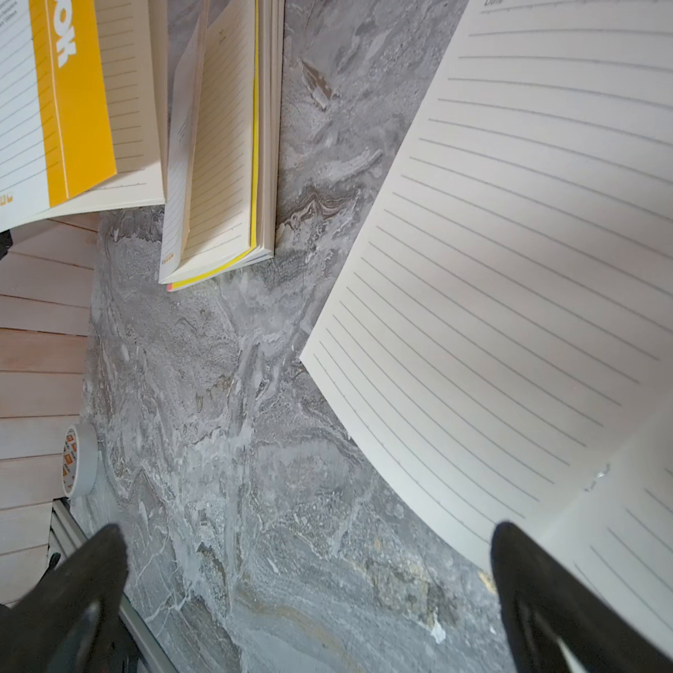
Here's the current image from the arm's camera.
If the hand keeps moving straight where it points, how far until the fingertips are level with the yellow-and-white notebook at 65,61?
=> Approx. 176mm.
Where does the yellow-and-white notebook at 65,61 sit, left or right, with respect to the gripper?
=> Left, that's it.
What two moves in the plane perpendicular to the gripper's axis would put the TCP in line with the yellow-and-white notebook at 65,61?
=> It's 133mm left and 119mm up.
